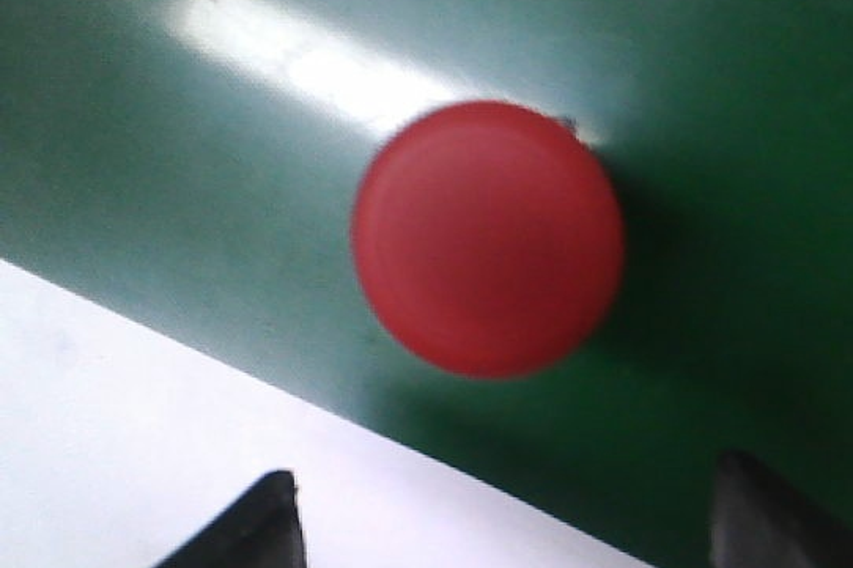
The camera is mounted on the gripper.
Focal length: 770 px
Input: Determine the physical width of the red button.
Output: 3.9 centimetres
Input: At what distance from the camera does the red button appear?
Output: 11.1 centimetres
